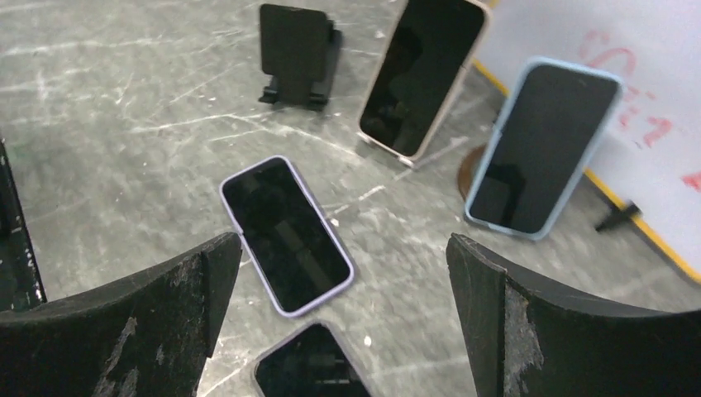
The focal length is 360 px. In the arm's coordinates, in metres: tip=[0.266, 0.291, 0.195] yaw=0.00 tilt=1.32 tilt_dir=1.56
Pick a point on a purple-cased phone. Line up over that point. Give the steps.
Purple-cased phone: pixel (336, 289)
Where the gripper would land: (342, 310)
Error right in the image ≈ -0.005 m
Error up in the image ≈ 0.015 m
Image right, in the arm's axes = (cos(yaw), sin(yaw)) = (cos(0.00), sin(0.00)) = (1.000, 0.000)
Image up, in the arm's axes = (-sin(yaw), cos(yaw)) = (0.000, 1.000)
Move = error right * image right + error up * image up = -0.005 * (1.000, 0.000) + 0.015 * (0.000, 1.000) = (-0.005, 0.015) m
New position = tip + move = (0.266, 0.291) + (-0.005, 0.015) = (0.261, 0.306) m
Distance to move = sqrt((-0.005)^2 + 0.015^2) = 0.016 m
Lined up to begin with (within 0.02 m)? 0.016 < 0.02, so yes
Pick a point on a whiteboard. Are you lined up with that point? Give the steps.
Whiteboard: pixel (634, 37)
Where the gripper would land: (342, 310)
Error right in the image ≈ 0.256 m
Error up in the image ≈ 0.221 m
Image right, in the arm's axes = (cos(yaw), sin(yaw)) = (cos(0.00), sin(0.00)) = (1.000, 0.000)
Image up, in the arm's axes = (-sin(yaw), cos(yaw)) = (0.000, 1.000)
Move = error right * image right + error up * image up = 0.256 * (1.000, 0.000) + 0.221 * (0.000, 1.000) = (0.256, 0.221) m
New position = tip + move = (0.266, 0.291) + (0.256, 0.221) = (0.522, 0.512) m
Distance to move = sqrt(0.256^2 + 0.221^2) = 0.338 m
Lined up (within 0.02 m)? 0.338 >= 0.02, so no
